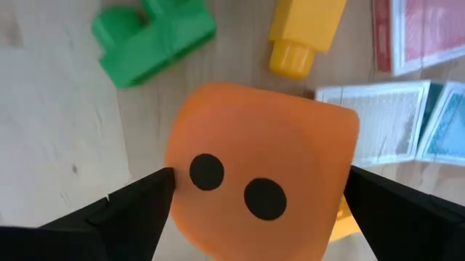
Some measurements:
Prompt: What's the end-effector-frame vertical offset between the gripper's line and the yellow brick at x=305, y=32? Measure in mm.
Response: up 63

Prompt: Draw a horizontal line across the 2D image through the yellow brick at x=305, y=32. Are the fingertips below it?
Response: yes

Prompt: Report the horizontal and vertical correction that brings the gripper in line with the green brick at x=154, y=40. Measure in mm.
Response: left 50 / up 59

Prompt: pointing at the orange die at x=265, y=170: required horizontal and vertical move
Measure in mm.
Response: right 2 / up 10

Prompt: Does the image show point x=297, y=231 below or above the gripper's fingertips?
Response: below

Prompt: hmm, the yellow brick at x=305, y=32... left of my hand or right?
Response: right

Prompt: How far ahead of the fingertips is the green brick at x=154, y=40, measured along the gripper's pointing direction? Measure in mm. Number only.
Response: 29

